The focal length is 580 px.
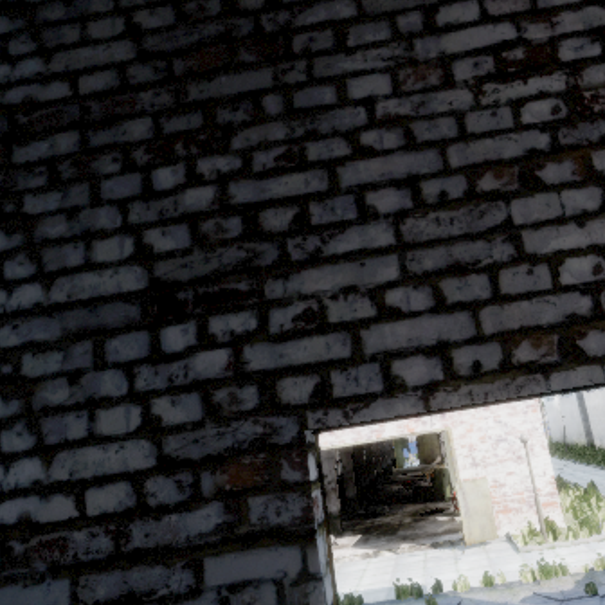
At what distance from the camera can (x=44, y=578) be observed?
166 inches

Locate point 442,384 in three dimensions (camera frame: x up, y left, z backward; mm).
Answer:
(-555, -974, -3881)

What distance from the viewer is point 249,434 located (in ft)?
13.5

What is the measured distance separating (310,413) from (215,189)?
186 cm

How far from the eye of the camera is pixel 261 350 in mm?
4214

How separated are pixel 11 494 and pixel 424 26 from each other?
4631 mm

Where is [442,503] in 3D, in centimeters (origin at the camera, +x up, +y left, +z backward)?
(-1095, -781, -3135)

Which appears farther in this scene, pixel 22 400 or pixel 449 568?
pixel 449 568

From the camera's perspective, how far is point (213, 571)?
3977 millimetres

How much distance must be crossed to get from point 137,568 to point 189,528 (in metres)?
0.42

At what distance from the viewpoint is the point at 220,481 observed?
13.4ft

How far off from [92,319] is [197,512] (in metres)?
1.60

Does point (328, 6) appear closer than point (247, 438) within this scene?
No

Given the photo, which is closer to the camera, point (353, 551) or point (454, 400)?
point (454, 400)

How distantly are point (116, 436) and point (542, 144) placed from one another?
12.3 ft

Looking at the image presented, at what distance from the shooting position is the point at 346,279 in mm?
4183

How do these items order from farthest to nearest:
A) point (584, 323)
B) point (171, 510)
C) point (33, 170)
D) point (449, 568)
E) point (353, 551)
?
point (353, 551)
point (449, 568)
point (33, 170)
point (171, 510)
point (584, 323)

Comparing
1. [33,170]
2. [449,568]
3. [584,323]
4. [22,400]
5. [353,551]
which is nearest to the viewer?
[584,323]

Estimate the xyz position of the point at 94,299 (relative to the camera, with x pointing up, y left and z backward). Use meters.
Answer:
(0.04, 1.51, -4.58)

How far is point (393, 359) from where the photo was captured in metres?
3.99

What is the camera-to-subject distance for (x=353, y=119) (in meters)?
4.44

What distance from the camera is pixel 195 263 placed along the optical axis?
14.7ft

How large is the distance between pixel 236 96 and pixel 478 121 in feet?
6.37
